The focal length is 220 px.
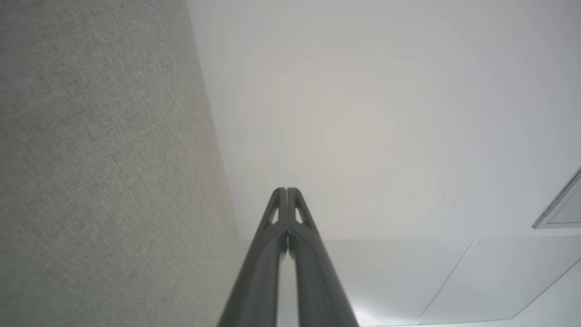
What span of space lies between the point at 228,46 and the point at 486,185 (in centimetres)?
76.2

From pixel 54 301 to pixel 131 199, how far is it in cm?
7.7

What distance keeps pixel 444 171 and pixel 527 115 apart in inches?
8.54

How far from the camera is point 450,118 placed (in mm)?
512

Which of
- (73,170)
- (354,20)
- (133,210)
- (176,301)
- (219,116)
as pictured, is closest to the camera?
(73,170)

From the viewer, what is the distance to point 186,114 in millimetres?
272

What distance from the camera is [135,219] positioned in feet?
0.59

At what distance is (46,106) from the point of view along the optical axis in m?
0.12

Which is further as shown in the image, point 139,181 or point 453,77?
point 453,77

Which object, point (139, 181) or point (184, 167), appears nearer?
point (139, 181)

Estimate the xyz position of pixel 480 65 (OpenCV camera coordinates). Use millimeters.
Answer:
(385, -180, 434)

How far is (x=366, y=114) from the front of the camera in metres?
0.53

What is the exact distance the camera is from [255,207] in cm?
74.4

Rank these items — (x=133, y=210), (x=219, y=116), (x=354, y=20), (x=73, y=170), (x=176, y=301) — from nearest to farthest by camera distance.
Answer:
(x=73, y=170)
(x=133, y=210)
(x=176, y=301)
(x=354, y=20)
(x=219, y=116)

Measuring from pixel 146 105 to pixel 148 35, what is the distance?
0.07 metres

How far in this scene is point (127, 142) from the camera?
172 millimetres

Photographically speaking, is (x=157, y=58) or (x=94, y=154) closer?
(x=94, y=154)

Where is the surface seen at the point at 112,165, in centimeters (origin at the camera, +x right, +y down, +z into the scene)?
(-12.9, 0.8, 15.8)

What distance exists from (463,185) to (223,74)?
700 mm

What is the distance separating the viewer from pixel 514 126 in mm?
504

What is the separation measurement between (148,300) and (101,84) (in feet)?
0.61

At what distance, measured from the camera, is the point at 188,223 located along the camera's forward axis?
0.876 ft

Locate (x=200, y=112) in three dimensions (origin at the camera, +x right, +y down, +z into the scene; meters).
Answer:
(-0.129, -0.062, 0.320)
